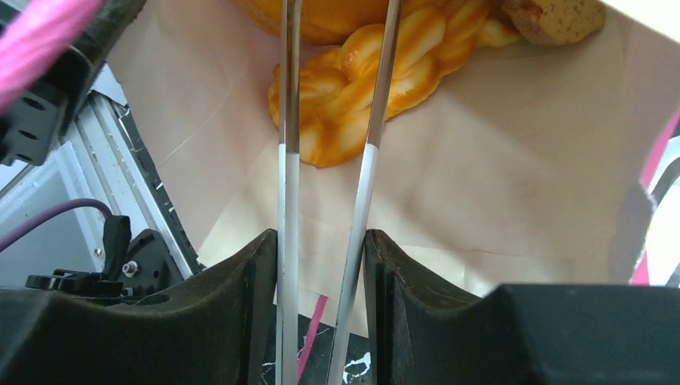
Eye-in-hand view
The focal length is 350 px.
Q: How far ahead of the fingertips, in the direction they point, is the paper bag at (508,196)?
A: 6.9 cm.
Q: Is the paper bag right of the gripper or left of it?
A: Right.
